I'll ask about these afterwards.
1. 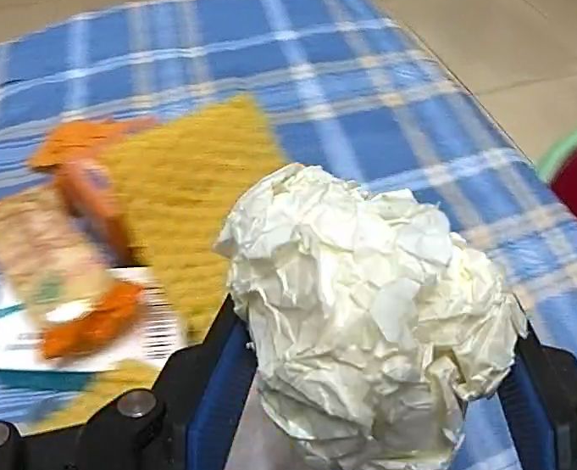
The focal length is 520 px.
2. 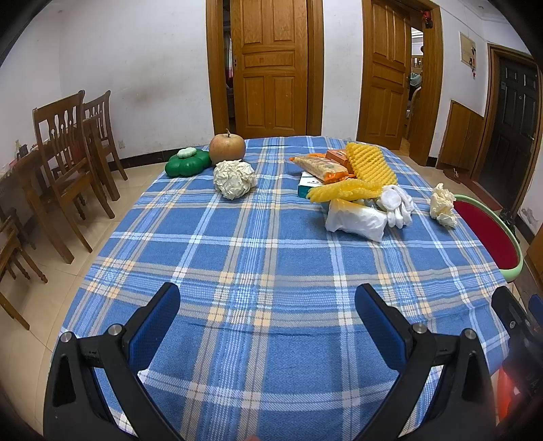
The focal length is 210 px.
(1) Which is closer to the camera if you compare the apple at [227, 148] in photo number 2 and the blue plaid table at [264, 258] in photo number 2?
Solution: blue plaid table
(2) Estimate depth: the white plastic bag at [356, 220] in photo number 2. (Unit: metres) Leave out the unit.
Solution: 0.208
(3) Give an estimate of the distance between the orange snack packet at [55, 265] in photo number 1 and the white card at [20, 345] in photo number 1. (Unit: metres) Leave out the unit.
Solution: 0.039
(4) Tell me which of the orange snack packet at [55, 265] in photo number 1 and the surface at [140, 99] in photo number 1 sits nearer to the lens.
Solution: orange snack packet at [55, 265] in photo number 1
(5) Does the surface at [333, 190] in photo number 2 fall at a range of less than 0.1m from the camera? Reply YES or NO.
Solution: NO
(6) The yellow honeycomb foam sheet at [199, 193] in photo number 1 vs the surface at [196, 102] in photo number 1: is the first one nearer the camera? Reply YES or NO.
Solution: YES
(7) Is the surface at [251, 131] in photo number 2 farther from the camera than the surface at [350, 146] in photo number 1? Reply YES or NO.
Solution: YES
